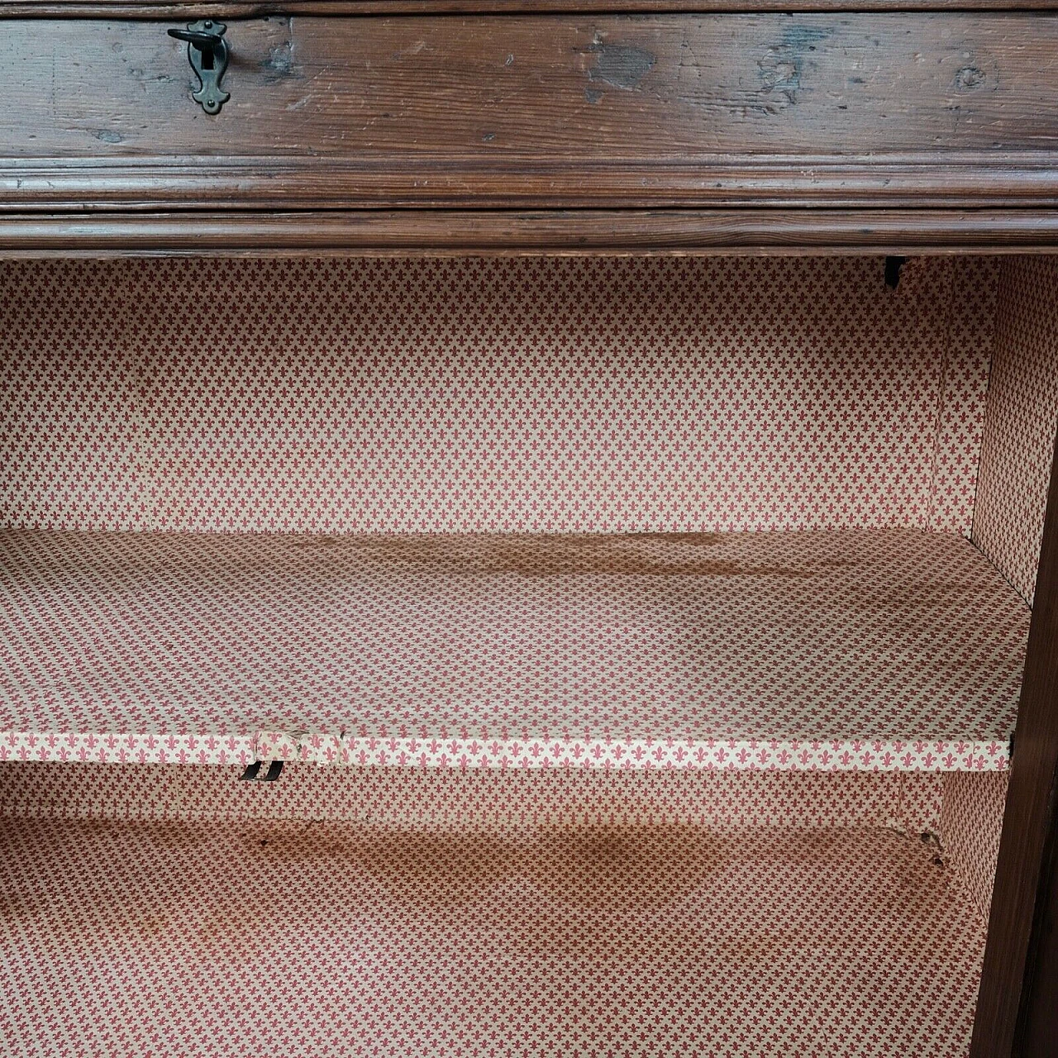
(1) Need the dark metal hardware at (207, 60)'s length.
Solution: Physically, the dark metal hardware at (207, 60) is about 73 mm in length.
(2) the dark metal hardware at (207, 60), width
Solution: The real-world width of the dark metal hardware at (207, 60) is close to 29 mm.
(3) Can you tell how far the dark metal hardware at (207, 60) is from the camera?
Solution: The depth of the dark metal hardware at (207, 60) is 1141 mm.
